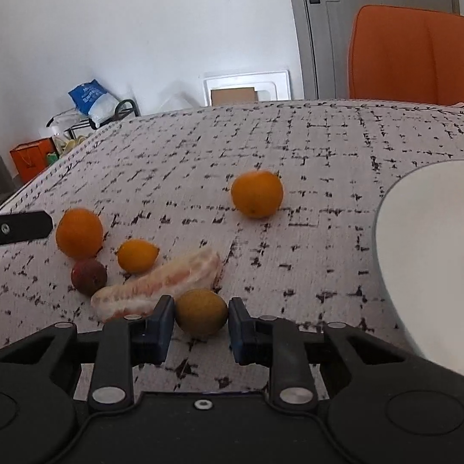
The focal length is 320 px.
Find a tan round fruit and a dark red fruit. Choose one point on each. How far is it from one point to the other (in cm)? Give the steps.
Tan round fruit: pixel (199, 308), depth ~ 12.8 cm
Dark red fruit: pixel (88, 276), depth ~ 20.1 cm
Difference across the image ~ 7.5 cm
Depth difference = 20.1 - 12.8 = 7.3 cm
Straight-line distance = sqrt(difference across the image**2 + depth difference**2) = sqrt(7.5**2 + 7.3**2) = 10.5 cm
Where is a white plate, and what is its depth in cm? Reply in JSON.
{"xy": [442, 221], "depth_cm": 16.5}
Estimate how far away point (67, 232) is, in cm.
22.7
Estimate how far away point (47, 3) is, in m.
1.487
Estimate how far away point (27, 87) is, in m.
1.939
